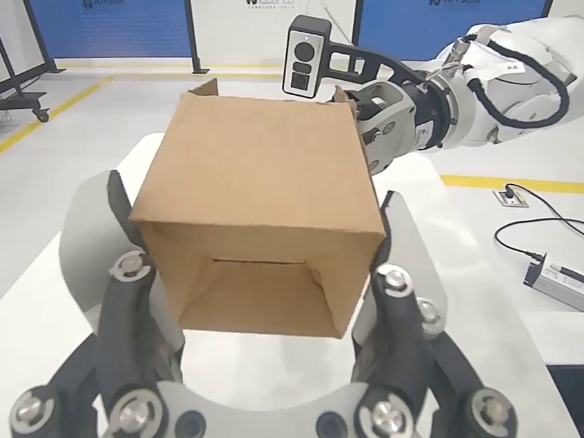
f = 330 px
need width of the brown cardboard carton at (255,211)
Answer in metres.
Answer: 0.080 metres
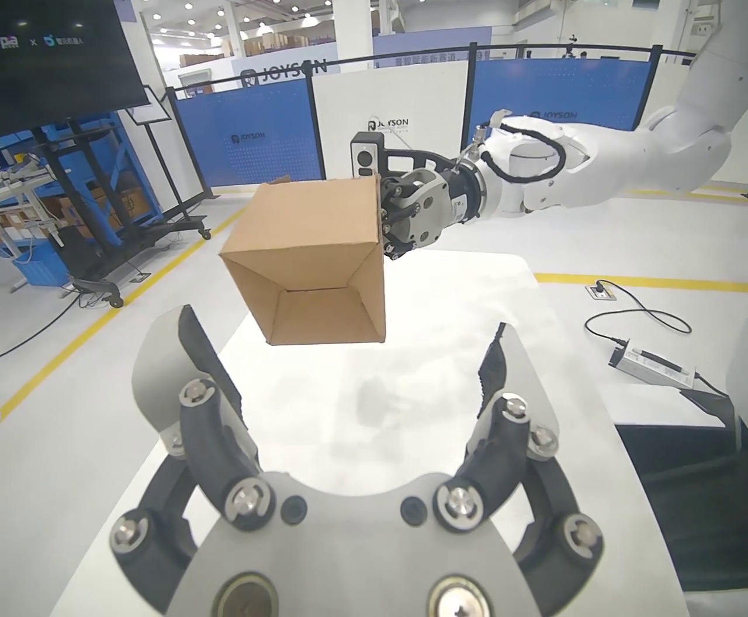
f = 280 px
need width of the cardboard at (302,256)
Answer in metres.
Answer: 0.082 metres
